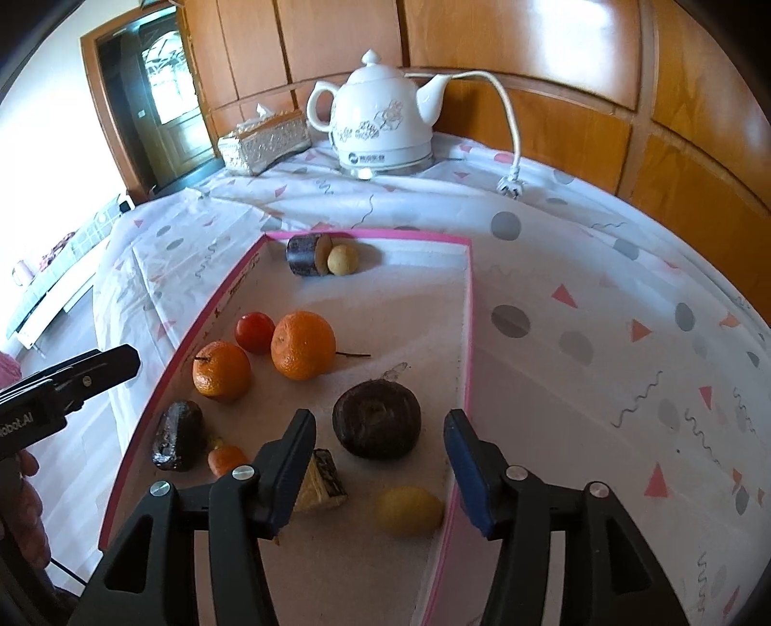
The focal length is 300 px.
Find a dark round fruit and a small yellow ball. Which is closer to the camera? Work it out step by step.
Dark round fruit: at (377, 419), depth: about 13.4 cm
Small yellow ball: at (342, 260), depth: about 22.4 cm
Depths: 13.4 < 22.4
Closer: dark round fruit
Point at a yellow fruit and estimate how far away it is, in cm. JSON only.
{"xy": [410, 511], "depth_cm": 11.0}
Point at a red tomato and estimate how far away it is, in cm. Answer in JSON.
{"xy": [254, 331], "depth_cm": 18.6}
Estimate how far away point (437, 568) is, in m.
0.09
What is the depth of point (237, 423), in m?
0.17
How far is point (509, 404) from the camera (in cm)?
16.2
